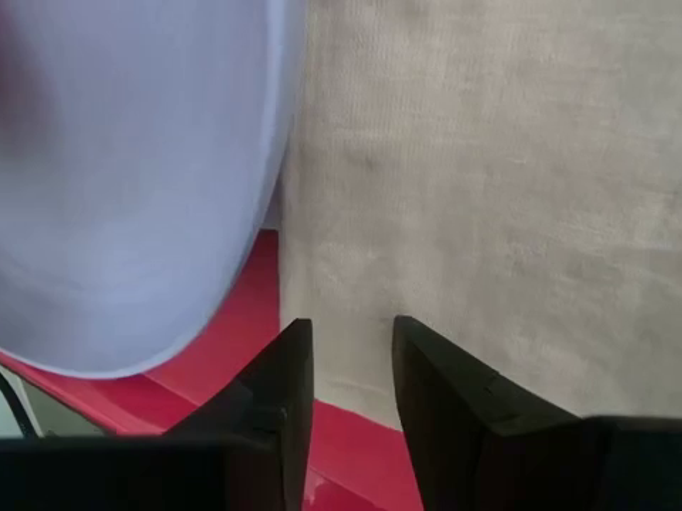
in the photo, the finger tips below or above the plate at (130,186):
Below.
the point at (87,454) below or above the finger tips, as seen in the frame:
Below.
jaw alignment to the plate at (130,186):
63 mm to the left; 27 mm up.
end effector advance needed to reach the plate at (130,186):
39 mm.
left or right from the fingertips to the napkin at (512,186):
Right.
